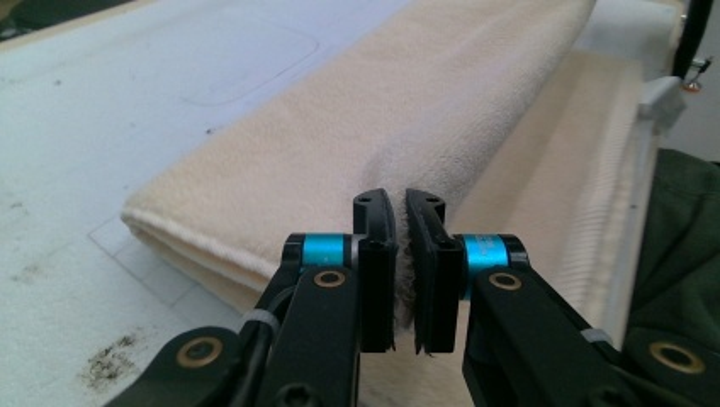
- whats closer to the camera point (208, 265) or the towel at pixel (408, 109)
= point (208, 265)
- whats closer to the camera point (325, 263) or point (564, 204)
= point (325, 263)
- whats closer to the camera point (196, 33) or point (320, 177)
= point (320, 177)
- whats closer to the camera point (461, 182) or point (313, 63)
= point (461, 182)
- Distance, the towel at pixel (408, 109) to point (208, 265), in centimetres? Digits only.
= 15.3
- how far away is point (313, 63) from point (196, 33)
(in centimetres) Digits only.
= 13.7
